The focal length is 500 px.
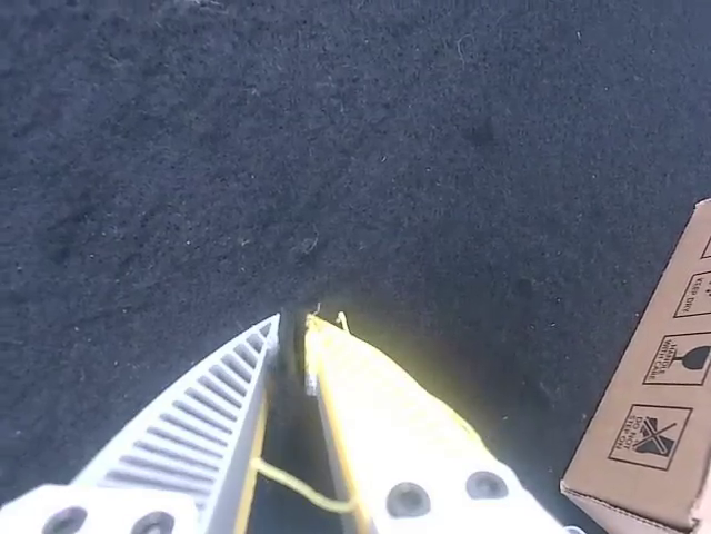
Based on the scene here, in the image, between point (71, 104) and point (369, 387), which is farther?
point (71, 104)

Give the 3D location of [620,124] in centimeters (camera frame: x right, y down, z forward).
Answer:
(12.5, -6.1, 22.8)

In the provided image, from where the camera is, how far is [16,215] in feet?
0.494

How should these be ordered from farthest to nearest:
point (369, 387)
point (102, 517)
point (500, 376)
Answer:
point (500, 376), point (369, 387), point (102, 517)

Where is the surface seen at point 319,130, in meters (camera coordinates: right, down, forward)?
(-0.009, -0.047, 0.185)

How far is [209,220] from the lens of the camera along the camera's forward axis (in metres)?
0.166

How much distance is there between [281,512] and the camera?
0.472ft

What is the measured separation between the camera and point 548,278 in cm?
19.9

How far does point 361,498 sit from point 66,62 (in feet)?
0.532

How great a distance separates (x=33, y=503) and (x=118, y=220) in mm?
104

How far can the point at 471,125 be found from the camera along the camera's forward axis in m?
0.205

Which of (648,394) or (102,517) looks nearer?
(102,517)

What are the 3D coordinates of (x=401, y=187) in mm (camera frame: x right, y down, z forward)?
(22, -27, 189)

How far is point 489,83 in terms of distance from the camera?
0.695 ft

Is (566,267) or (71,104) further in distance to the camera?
(566,267)

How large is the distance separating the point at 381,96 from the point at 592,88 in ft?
0.339

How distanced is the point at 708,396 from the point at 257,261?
0.487 ft

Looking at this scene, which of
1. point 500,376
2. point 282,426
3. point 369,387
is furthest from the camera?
point 500,376

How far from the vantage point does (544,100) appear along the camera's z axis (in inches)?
8.60

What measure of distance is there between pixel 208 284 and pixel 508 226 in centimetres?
11.6

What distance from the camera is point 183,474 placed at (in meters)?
0.082

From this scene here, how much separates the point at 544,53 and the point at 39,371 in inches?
8.99

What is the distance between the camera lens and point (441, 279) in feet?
0.609
